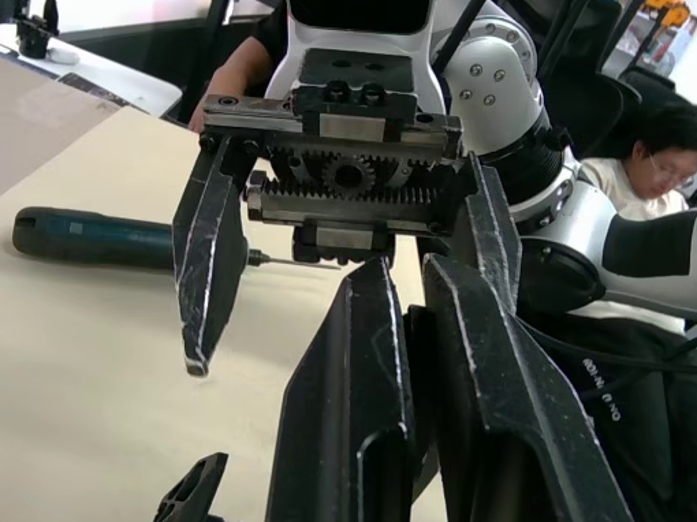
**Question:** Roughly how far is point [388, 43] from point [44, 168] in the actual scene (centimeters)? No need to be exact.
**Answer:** 42 cm.

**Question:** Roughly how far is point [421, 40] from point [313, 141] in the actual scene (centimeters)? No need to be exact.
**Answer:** 5 cm.

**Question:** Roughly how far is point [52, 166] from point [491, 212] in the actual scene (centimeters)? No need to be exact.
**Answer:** 47 cm.

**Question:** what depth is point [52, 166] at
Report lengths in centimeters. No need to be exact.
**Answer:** 48 cm.

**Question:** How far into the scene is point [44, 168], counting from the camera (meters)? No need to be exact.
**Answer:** 0.47 m.

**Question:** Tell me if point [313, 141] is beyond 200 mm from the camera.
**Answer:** Nope.

